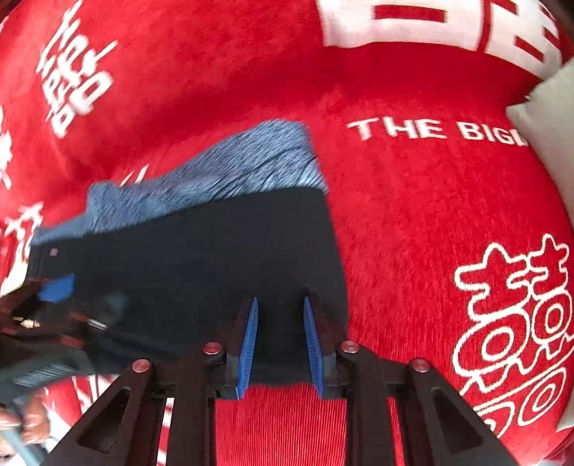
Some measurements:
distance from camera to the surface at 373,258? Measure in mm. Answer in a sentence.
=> Seen from the camera, the surface at 373,258 lies at a depth of 154 mm.
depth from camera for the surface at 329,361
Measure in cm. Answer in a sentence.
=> The distance between the lens and the surface at 329,361 is 7.3 cm.
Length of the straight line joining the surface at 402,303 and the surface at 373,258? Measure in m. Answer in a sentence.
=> The direct distance between the surface at 402,303 and the surface at 373,258 works out to 0.037 m.
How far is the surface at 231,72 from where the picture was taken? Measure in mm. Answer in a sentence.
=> From the viewpoint of this photo, the surface at 231,72 is 210 mm away.
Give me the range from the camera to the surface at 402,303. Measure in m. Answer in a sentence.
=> Measured from the camera, the surface at 402,303 is 0.137 m away.
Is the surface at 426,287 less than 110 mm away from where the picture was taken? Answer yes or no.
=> No.
